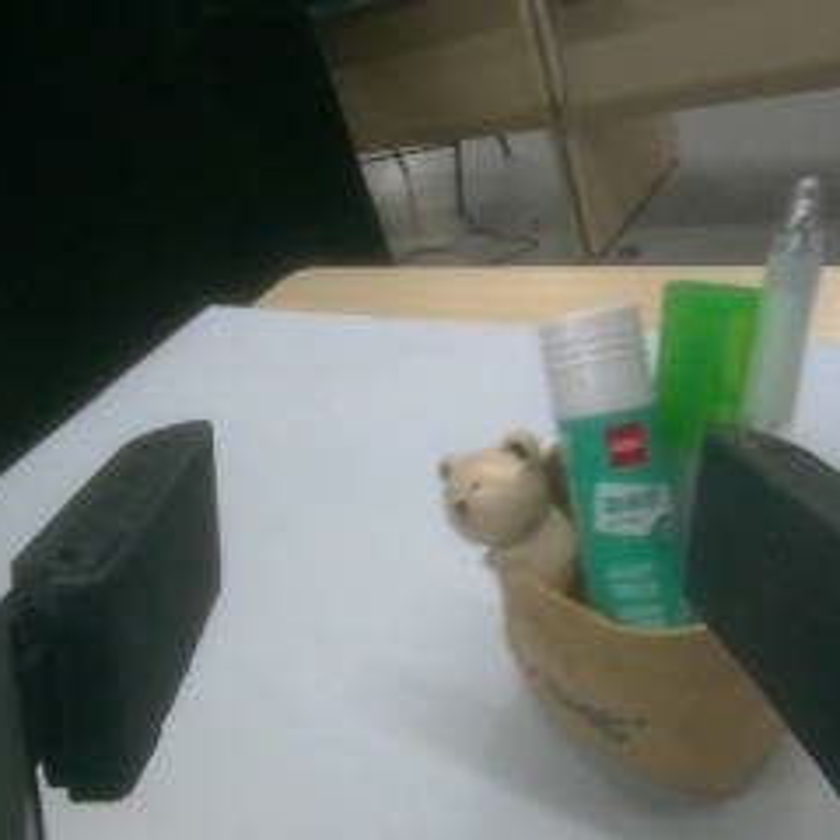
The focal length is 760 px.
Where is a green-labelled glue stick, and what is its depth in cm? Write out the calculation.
Position in the image: (614, 474)
Edge pixels: (568, 480), (668, 462)
Apparent size = √((668 − 568)² + (480 − 462)²) = 102 px
Actual size ≈ 2.5 cm
Distance from the camera = focal length × actual size ÷ apparent size = 760 × 2.5 ÷ 102 = 18.6 cm
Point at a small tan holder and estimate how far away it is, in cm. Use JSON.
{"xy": [642, 691], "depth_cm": 18.3}
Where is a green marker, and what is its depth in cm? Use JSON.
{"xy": [705, 369], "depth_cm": 18.6}
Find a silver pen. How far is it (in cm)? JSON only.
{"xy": [785, 306], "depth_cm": 17.1}
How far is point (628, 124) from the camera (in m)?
1.824
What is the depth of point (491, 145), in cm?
261.6
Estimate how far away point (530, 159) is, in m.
2.421
